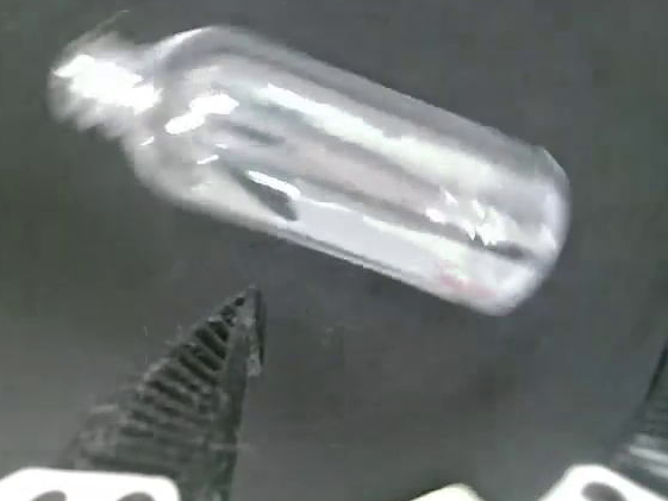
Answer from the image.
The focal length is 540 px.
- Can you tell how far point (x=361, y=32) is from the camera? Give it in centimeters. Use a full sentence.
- Measured from the camera, point (x=361, y=32) is 13.1 centimeters away.
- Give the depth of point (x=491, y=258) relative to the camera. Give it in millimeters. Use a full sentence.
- The range from the camera to point (x=491, y=258) is 160 millimeters.
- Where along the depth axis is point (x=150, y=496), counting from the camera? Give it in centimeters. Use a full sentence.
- The camera is separated from point (x=150, y=496) by 7.4 centimeters.
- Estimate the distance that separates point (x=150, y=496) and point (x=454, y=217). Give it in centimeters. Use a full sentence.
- The real-world distance between point (x=150, y=496) and point (x=454, y=217) is approximately 10.8 centimeters.
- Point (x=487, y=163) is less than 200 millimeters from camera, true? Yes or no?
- yes
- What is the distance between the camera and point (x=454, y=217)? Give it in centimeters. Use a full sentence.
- Point (x=454, y=217) is at a depth of 15.4 centimeters.
